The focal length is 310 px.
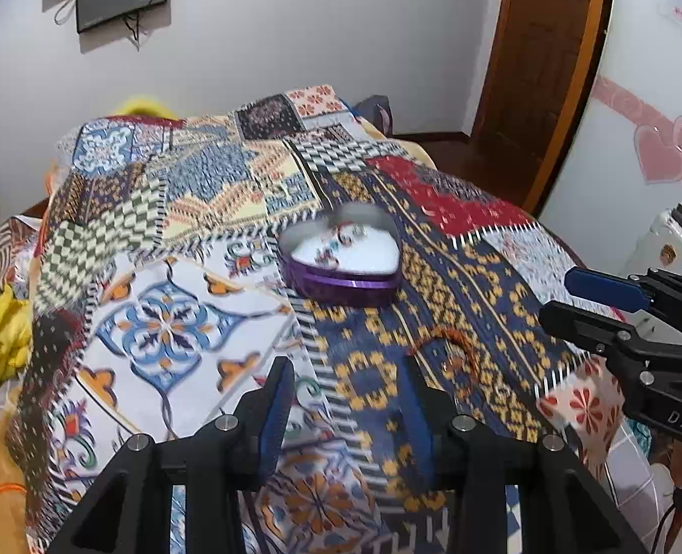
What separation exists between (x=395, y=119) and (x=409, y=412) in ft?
6.381

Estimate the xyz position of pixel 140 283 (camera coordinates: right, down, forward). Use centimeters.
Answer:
(-16.3, 0.4, 21.2)

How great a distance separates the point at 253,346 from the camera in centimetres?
19.6

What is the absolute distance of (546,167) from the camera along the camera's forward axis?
0.955m

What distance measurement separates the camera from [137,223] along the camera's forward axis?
0.937ft

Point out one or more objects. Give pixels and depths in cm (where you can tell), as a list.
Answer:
- patchwork bedspread [171,326]: 19.0 cm
- purple heart-shaped tin [343,266]

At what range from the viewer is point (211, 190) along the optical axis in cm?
31.3

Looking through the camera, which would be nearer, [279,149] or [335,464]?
[335,464]

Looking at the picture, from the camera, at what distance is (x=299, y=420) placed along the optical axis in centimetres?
15.6

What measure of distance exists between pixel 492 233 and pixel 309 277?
196 millimetres

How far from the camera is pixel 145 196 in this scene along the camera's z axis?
31.5cm

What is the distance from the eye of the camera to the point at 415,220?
30.4 centimetres

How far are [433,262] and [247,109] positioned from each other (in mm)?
728

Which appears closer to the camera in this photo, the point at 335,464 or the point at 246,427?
the point at 246,427

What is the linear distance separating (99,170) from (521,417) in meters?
0.691

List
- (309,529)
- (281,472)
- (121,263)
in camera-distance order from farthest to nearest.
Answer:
(121,263) > (281,472) > (309,529)

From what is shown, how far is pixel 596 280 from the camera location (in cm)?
13.5

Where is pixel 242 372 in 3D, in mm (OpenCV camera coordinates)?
(-60, 58, 173)
